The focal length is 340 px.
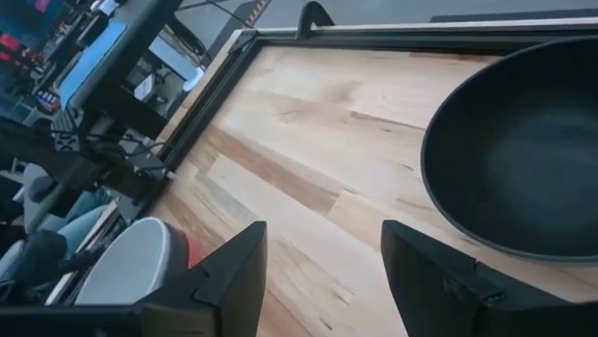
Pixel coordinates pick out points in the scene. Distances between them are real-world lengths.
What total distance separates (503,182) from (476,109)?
0.06m

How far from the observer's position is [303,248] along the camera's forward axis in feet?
1.20

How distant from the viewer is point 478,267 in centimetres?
7.2

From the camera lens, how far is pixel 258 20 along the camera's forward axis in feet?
10.10

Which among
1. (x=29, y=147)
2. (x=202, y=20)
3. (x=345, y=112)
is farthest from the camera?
(x=202, y=20)

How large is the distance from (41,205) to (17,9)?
0.49m

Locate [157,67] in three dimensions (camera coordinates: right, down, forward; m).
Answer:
(-1.495, -1.071, 3.530)

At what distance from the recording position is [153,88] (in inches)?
133.68

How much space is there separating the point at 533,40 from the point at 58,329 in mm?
383

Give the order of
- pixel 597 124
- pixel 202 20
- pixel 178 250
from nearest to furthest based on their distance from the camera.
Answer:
pixel 597 124 → pixel 178 250 → pixel 202 20

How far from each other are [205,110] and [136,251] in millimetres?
355

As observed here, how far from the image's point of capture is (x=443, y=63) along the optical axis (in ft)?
1.22

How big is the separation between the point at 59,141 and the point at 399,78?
0.51 meters

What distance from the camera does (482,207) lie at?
250 millimetres

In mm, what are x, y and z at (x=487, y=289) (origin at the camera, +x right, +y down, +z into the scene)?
(35, 23, 63)

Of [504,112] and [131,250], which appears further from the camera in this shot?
[131,250]

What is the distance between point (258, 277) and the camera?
87 mm

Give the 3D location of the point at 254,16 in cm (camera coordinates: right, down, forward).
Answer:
(-41.9, -142.1, 314.4)

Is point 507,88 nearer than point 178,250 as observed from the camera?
Yes

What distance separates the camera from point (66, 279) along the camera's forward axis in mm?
614

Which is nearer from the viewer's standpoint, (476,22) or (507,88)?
(507,88)

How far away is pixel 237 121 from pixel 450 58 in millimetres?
354

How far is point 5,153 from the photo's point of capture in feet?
1.52
